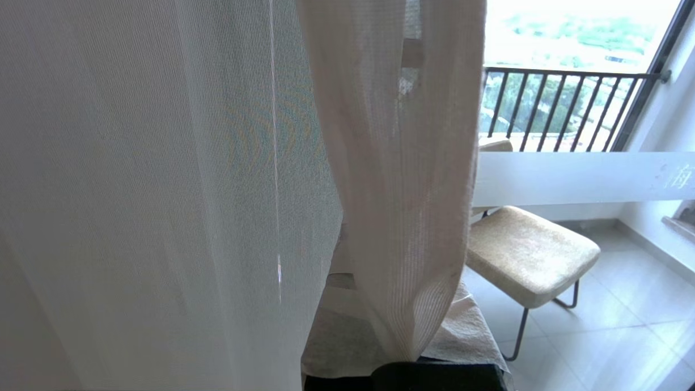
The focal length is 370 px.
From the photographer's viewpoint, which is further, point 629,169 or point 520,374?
point 520,374

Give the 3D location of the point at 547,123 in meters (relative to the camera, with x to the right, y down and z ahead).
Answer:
(1.186, -0.422, 2.175)

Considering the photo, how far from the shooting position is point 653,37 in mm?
2129

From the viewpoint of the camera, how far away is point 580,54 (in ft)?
6.911

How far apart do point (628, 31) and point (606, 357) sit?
1.805 meters

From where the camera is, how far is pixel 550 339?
5.677 ft

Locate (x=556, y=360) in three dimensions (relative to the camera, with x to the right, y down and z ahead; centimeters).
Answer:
(95.7, 75.2, 163.7)

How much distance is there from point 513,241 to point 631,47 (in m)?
1.476

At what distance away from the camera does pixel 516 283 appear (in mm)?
1470

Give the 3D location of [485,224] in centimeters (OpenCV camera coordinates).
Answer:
(69.4, 14.7, 183.7)

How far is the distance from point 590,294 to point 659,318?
1.077ft

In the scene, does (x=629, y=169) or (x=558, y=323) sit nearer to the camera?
(x=629, y=169)

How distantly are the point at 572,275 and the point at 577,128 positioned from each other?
1.100m

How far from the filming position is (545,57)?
6.752ft

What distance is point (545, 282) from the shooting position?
1.478 metres

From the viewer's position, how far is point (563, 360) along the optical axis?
1.634 metres

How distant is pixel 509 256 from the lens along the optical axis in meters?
1.606

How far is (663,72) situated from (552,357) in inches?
69.72

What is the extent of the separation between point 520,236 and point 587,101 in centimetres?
104.1

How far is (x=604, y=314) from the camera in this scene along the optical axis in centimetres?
187.9

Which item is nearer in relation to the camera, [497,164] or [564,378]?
[497,164]
